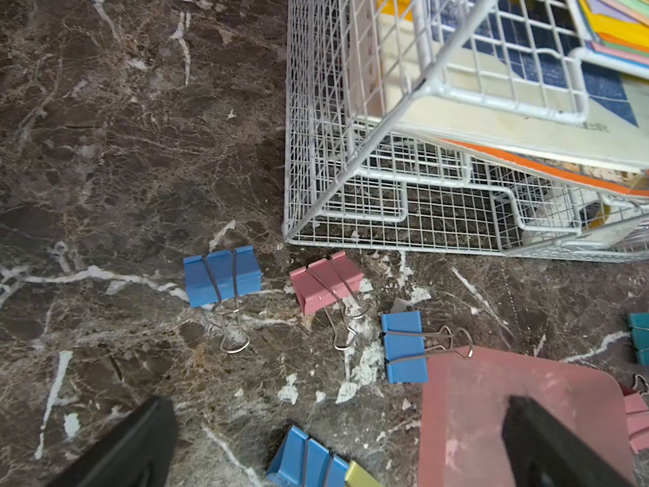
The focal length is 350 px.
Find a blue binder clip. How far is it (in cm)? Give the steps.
Location: (307, 469)
Edges: (266, 476), (345, 476)
Span in pixels = 345 - 266 = 79 px
Physical span ≈ 5.4 cm
Depth = focal length × physical span / span in pixels = 350 × 5.4 / 79 = 23.9 cm
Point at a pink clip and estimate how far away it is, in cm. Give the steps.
Location: (335, 271)
Edges: (296, 294), (358, 269)
Span in pixels = √((358 - 296)² + (294 - 269)²) = 67 px
Physical span ≈ 5.1 cm
Depth = focal length × physical span / span in pixels = 350 × 5.1 / 67 = 26.6 cm
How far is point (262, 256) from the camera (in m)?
0.276
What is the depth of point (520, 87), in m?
0.113
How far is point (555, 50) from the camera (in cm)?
12.6
